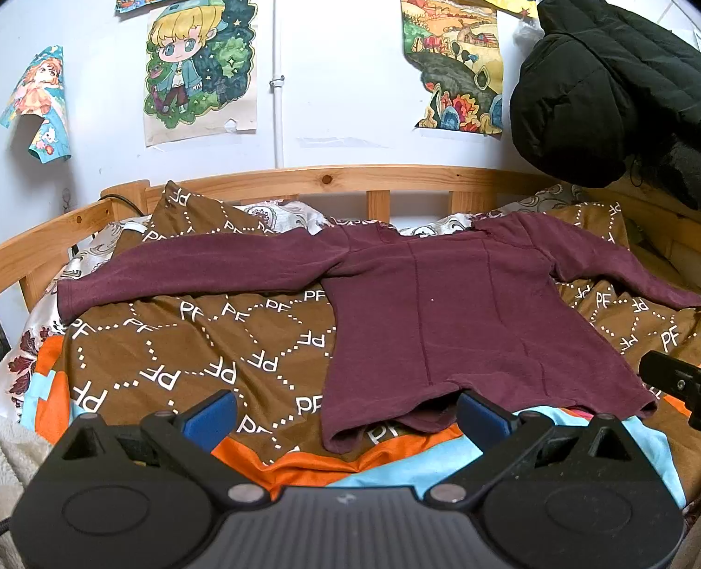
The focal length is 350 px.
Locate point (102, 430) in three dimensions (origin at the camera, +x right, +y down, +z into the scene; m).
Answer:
(-0.067, 0.038, 0.069)

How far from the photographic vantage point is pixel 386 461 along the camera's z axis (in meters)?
0.251

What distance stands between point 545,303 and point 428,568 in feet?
1.663

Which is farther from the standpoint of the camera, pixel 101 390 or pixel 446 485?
pixel 101 390

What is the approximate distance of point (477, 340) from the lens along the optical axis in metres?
0.408

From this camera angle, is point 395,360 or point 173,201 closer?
point 395,360

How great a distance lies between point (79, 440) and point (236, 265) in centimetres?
40.1

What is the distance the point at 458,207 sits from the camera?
743 millimetres

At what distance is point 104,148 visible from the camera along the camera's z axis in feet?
2.006

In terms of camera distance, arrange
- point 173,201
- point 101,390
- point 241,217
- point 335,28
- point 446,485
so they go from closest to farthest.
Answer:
1. point 446,485
2. point 101,390
3. point 173,201
4. point 241,217
5. point 335,28

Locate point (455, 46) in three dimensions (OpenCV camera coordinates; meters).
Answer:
(0.252, -0.580, 0.656)

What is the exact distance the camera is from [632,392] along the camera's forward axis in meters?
0.283

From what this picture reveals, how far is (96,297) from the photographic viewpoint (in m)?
0.302

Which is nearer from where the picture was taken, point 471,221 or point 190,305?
point 190,305

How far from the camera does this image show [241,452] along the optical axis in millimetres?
215

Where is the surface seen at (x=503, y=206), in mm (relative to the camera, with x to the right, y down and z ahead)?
(366, -193, 756)

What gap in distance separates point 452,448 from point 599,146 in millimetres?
553

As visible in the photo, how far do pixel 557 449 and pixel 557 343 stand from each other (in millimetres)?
377

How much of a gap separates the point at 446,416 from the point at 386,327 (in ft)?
0.546

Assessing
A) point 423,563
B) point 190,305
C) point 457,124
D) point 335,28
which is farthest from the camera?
point 457,124

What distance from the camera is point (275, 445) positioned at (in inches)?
10.11

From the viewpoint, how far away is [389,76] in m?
0.676

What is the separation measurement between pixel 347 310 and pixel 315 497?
1.350 feet
